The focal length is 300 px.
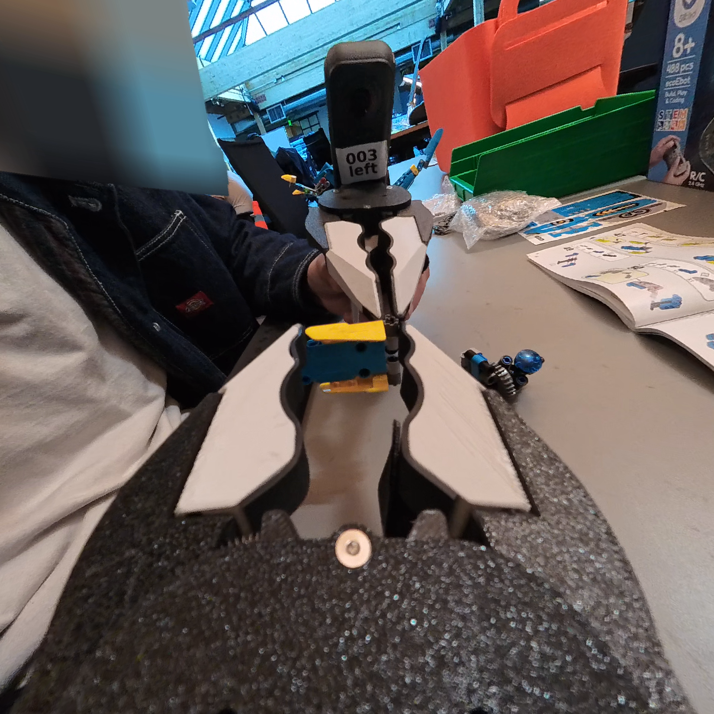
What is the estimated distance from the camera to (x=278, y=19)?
476.9cm

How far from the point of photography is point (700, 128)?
14.22 inches

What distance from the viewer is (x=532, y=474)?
0.068 m

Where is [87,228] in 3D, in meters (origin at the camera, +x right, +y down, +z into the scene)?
(-0.252, -0.121, 0.281)

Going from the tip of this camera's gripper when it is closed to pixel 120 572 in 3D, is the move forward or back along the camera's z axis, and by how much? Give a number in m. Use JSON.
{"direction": "back", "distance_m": 0.100}

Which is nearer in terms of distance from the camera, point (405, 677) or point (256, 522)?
point (405, 677)

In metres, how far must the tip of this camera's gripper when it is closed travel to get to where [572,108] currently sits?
0.762

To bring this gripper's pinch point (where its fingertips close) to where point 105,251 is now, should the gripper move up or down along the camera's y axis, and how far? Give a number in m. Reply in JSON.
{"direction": "up", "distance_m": 0.089}

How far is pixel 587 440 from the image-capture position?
17.9cm

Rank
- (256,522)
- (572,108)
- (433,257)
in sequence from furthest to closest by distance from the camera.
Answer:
1. (572,108)
2. (433,257)
3. (256,522)

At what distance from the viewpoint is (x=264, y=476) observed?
6.8 centimetres

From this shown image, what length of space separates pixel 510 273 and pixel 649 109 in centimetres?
35.4

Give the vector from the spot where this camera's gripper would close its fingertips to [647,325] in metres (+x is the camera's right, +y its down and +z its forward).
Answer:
(0.222, -0.009, 0.076)

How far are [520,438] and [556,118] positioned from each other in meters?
0.796

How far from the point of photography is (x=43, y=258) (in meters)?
0.257

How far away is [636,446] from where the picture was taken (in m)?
0.168

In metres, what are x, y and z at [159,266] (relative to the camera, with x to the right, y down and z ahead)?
(-0.222, -0.102, 0.337)

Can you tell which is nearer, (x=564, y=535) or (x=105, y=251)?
(x=564, y=535)

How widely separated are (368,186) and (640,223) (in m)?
0.342

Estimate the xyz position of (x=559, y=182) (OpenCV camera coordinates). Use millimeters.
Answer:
(335, -289, 495)

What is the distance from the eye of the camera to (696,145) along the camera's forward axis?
372mm

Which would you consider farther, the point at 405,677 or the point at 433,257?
the point at 433,257

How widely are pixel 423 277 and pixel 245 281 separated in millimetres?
256

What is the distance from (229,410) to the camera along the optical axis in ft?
0.280

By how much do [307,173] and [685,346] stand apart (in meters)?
3.659

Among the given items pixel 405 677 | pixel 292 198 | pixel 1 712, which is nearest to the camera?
pixel 405 677

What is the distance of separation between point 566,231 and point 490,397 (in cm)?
43.9
